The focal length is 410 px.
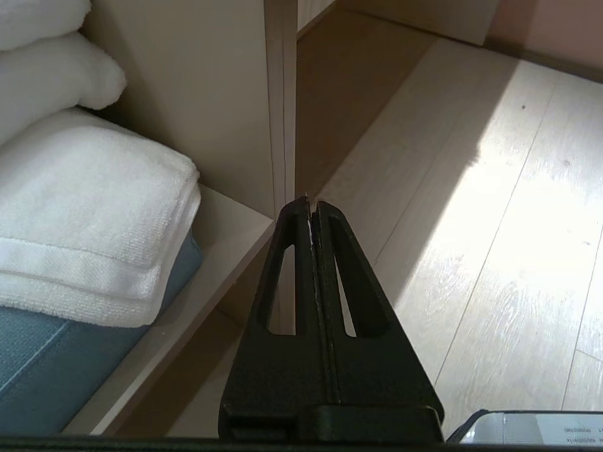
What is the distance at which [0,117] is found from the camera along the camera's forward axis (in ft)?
0.88

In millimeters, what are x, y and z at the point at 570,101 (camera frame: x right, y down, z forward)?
(764, -355, 1195)

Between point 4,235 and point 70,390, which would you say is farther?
point 70,390

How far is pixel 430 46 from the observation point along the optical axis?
1326mm

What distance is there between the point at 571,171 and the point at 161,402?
1.07 metres

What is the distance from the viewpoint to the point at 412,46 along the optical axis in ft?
4.34

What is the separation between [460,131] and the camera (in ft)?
3.63

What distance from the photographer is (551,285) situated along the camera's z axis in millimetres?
854

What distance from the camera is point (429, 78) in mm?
1232

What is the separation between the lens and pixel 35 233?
0.24 meters

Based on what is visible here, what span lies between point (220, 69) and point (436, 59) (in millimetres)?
1178

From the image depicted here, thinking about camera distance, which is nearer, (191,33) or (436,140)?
(191,33)

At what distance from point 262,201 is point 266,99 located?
0.12 meters

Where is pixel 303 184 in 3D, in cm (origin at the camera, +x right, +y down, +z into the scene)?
(0.2, -10.1, 97.8)

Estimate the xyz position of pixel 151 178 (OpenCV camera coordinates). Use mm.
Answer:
(-109, -35, 287)

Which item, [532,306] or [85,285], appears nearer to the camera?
[85,285]

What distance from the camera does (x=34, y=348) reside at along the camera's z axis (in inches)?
9.23

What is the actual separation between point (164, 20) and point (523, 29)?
132.2 centimetres

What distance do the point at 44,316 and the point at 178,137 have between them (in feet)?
0.66

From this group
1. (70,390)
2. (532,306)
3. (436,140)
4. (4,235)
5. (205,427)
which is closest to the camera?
(4,235)

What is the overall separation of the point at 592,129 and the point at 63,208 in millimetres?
1304

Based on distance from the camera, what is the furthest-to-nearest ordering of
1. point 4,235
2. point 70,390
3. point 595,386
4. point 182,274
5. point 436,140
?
point 436,140, point 595,386, point 182,274, point 70,390, point 4,235

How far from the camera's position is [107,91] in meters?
0.34
